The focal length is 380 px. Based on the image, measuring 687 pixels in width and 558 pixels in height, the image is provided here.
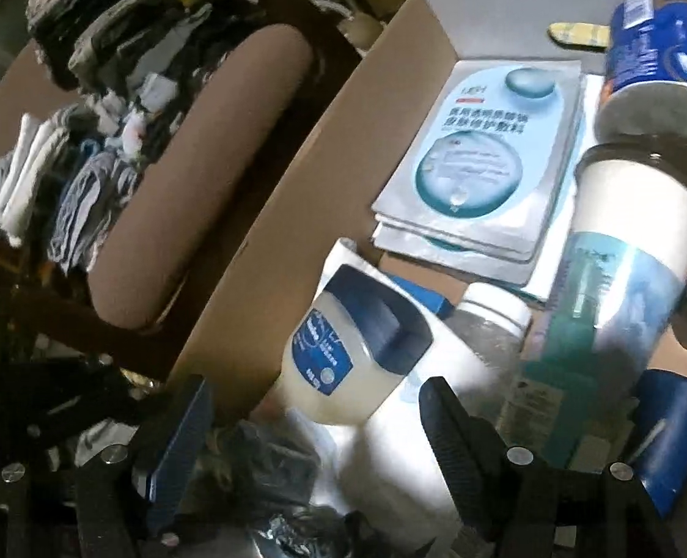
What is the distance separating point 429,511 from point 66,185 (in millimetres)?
776

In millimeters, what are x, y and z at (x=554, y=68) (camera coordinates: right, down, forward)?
(158, -152, 212)

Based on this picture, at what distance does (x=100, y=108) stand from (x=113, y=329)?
0.491m

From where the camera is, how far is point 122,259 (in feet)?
2.026

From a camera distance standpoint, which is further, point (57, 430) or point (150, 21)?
point (150, 21)

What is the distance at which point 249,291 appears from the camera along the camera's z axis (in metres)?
0.213

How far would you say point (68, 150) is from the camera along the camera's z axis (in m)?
0.555

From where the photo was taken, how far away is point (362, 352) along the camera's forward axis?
0.571 ft

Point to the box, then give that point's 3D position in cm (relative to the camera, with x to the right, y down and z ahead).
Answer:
(275,216), at (-3.8, -3.6, 21.0)

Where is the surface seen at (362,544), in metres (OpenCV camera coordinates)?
(0.011, 0.114, 0.133)

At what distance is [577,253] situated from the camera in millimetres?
142

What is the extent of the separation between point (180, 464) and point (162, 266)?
641 mm

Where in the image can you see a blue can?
(678, 57)

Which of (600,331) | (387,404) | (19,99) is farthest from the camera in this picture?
(19,99)

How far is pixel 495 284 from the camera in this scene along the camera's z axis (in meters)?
0.197

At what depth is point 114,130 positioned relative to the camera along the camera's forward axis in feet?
2.170

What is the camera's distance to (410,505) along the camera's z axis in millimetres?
149

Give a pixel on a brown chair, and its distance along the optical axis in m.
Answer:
(189, 179), 0.623 m

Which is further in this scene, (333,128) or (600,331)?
(333,128)

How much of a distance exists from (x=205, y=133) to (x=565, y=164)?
0.615 m
